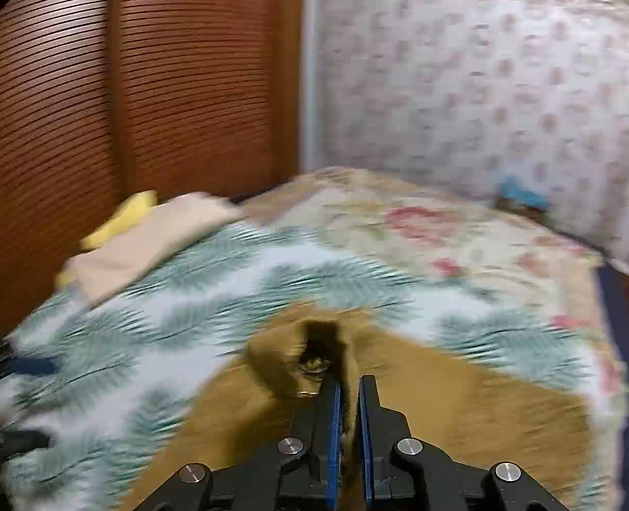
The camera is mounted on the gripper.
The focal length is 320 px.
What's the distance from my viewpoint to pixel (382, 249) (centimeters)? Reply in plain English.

That's 96.7 centimetres.

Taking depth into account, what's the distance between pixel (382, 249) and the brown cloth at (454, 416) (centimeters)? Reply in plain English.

Roughly 81.0 centimetres.

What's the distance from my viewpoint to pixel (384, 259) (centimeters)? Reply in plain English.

Estimated at 92.1 centimetres.

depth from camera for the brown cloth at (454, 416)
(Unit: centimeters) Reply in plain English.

17.5 centimetres or so.

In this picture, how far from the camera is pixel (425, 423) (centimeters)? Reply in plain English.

Somewhere near 17.4 centimetres.

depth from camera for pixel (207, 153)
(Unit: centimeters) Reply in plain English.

Approximately 105.5 centimetres.

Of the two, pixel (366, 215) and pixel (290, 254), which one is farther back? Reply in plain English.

I'd go with pixel (366, 215).

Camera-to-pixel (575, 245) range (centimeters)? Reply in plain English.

Estimated at 104.0 centimetres.

